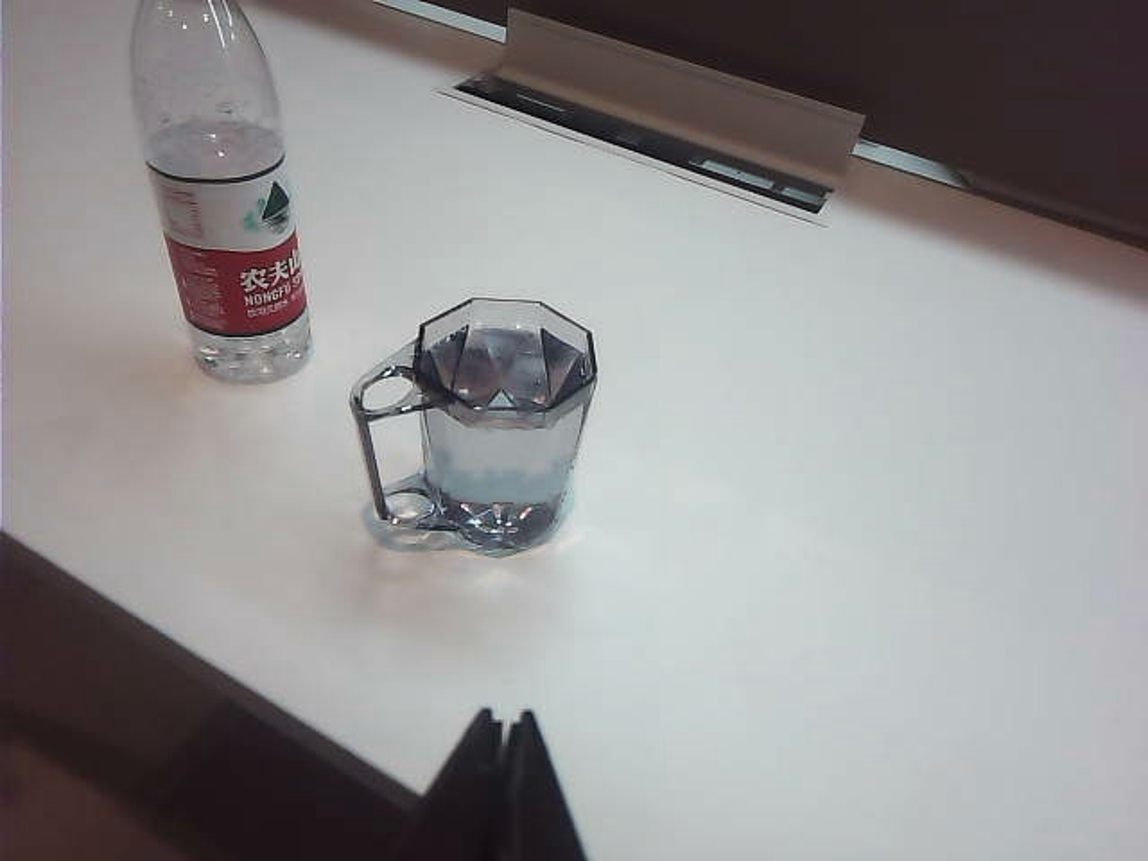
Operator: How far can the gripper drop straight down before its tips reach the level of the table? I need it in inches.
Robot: 9.1 inches
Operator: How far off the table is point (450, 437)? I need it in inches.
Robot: 3.1 inches
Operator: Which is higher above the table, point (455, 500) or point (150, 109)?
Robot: Point (150, 109)
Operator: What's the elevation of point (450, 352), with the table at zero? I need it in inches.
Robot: 3.6 inches
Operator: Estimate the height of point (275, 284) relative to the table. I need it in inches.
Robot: 2.6 inches
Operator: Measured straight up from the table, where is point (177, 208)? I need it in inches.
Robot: 4.4 inches
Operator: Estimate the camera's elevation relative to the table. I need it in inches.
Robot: 12.8 inches
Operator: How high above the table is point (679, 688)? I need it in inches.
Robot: 0.0 inches
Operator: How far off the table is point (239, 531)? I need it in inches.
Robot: 0.0 inches
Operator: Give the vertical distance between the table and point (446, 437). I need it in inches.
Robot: 3.0 inches
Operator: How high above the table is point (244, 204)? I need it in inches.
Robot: 4.6 inches
